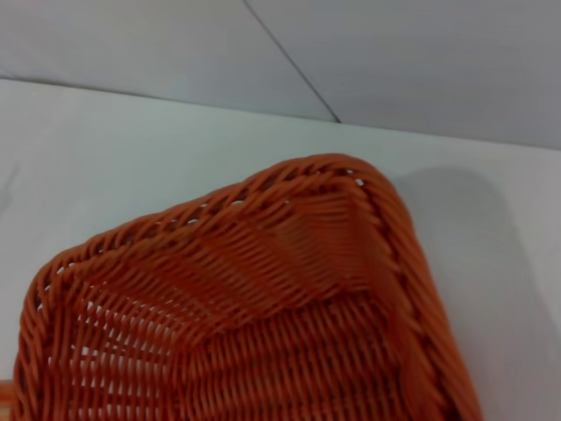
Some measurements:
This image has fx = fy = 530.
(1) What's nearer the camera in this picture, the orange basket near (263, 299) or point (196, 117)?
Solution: The orange basket near (263, 299).
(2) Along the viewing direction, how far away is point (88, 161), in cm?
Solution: 43.8 centimeters.
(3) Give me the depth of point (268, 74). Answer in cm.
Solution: 31.9 centimeters.
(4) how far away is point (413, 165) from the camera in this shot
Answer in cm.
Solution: 30.8 centimeters.
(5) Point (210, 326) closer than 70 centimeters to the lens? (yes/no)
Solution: Yes.
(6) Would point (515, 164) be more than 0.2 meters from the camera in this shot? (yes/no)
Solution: Yes.
